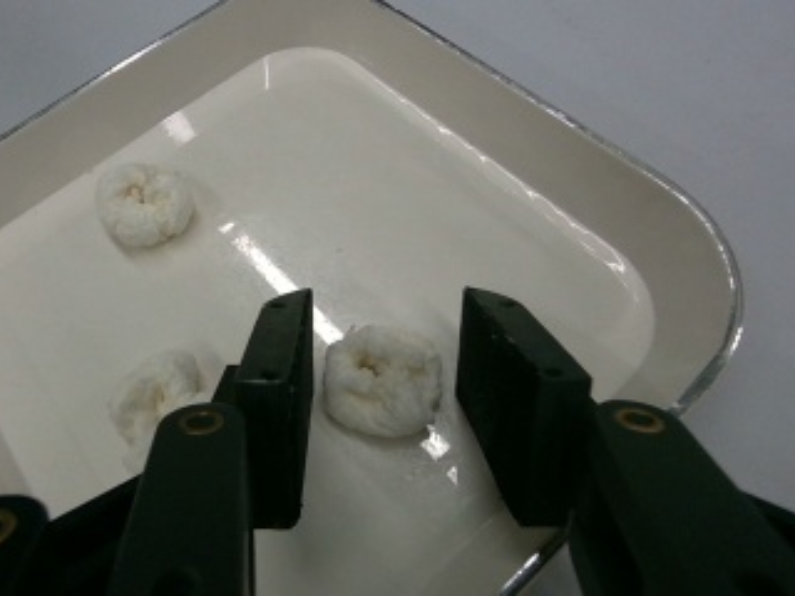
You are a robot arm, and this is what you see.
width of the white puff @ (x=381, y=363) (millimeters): 22
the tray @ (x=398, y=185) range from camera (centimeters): 14
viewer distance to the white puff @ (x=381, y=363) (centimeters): 11
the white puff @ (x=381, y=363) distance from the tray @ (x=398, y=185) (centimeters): 5
